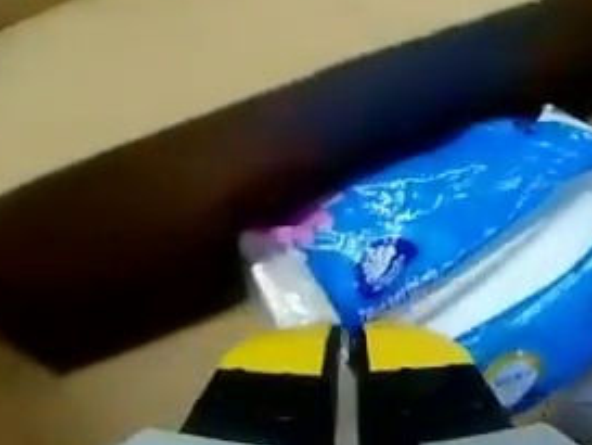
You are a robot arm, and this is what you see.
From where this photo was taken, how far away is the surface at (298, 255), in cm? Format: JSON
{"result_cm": 13.0}

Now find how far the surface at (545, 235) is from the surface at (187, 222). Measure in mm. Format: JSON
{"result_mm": 105}

